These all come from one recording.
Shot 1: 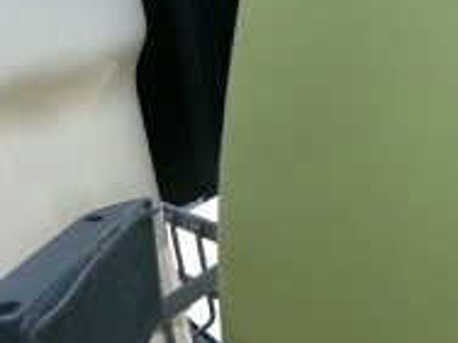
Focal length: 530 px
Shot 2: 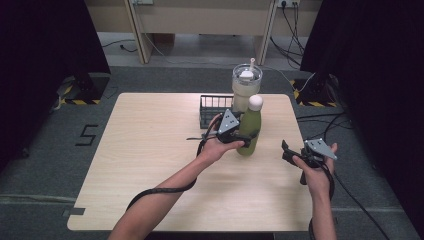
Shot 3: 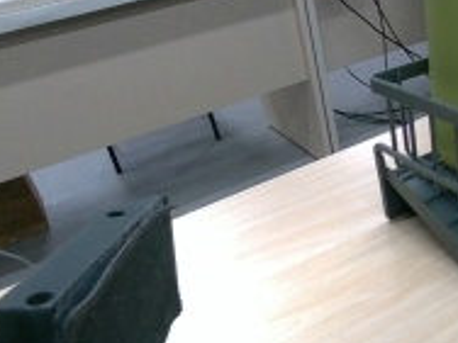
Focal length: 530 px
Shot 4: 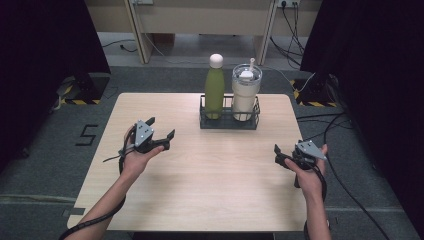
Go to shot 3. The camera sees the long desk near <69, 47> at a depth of 146.4 cm.
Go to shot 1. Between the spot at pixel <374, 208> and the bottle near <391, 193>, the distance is 0.3 cm.
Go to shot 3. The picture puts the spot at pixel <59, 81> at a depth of 149.3 cm.
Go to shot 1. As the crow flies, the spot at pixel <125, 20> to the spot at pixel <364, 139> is 11.6 cm.
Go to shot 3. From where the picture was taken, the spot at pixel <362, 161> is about 43.8 cm away.
